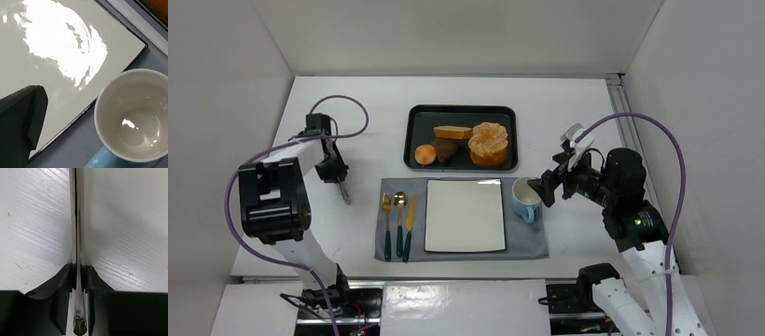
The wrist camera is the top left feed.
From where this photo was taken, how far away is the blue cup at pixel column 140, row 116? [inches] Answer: 14.5 inches.
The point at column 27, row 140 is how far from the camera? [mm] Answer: 145 millimeters.
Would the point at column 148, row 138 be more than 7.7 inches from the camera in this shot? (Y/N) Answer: Y.
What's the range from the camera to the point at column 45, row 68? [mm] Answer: 405 millimeters.
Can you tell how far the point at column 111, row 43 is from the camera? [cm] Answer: 39.7 centimeters.
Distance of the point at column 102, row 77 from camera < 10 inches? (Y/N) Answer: N.
